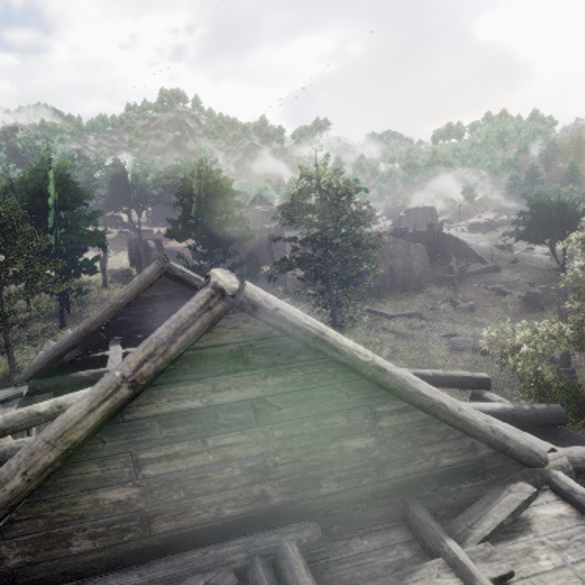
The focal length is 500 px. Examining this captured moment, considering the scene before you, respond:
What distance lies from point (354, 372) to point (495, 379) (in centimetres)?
2092

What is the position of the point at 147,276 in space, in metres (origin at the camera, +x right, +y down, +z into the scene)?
(-4.29, -0.47, 14.32)

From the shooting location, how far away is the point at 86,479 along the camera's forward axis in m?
5.57

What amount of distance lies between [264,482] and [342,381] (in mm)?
1565

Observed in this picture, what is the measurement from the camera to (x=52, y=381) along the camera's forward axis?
13.6 meters

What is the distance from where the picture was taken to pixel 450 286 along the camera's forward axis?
51.9m

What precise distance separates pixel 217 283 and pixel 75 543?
10.9ft

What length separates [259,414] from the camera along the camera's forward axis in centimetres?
615

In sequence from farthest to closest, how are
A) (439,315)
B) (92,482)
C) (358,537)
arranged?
1. (439,315)
2. (358,537)
3. (92,482)

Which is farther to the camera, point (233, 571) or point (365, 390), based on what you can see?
point (365, 390)

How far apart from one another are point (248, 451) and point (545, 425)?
7.19 meters

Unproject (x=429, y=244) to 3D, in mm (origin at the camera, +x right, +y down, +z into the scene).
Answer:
(16800, -6145, 63340)

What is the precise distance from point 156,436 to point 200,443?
0.53 meters

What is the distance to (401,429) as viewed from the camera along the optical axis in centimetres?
682

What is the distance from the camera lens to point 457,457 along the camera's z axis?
717 centimetres

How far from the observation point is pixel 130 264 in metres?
57.4

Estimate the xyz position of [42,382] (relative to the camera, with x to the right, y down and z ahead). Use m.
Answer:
(-6.97, 2.50, 13.54)

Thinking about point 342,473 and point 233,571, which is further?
point 342,473

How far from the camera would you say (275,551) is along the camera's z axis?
5.99 meters

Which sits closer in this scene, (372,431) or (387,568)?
(387,568)

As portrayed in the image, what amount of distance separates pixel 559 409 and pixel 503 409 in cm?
140

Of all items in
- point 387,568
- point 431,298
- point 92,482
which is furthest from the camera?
point 431,298

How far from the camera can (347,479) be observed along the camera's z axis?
21.8ft
